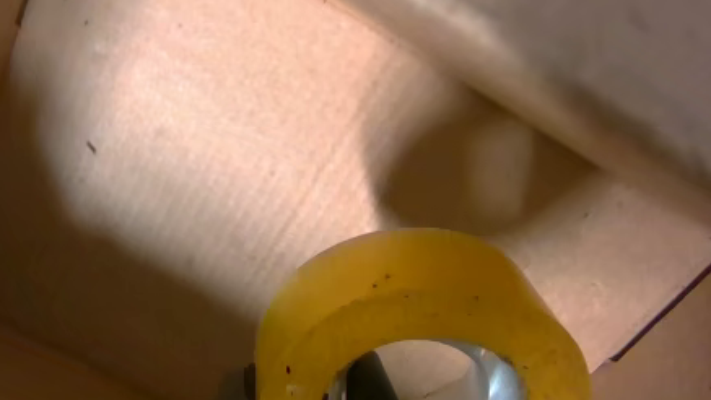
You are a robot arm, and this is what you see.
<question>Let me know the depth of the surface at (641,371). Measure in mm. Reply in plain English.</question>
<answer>I'd say 146 millimeters.</answer>
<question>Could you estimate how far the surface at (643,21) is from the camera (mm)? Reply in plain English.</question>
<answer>It's roughly 126 millimeters from the lens.</answer>
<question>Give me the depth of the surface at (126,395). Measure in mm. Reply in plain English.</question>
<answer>Roughly 159 millimeters.</answer>
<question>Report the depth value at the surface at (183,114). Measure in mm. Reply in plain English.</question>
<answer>It's 131 millimeters away.</answer>
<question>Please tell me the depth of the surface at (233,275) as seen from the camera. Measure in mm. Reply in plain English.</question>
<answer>Around 148 millimeters.</answer>
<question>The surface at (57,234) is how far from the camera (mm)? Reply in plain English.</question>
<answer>It's 142 millimeters away.</answer>
